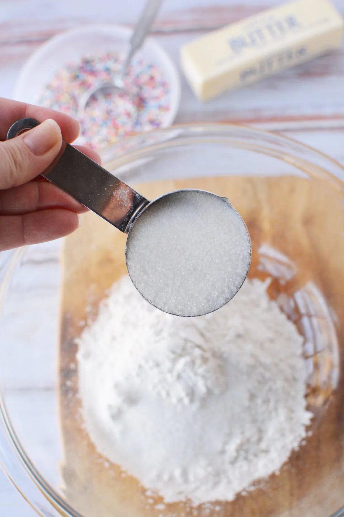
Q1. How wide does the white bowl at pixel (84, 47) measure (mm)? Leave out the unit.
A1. 107

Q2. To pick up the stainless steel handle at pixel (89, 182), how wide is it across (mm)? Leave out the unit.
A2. 20

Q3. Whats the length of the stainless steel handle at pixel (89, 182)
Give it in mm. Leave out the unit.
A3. 76

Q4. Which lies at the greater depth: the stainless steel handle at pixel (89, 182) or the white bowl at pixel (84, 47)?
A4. white bowl

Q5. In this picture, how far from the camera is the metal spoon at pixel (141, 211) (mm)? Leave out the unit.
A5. 354

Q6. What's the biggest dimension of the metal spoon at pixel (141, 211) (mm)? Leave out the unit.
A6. 139

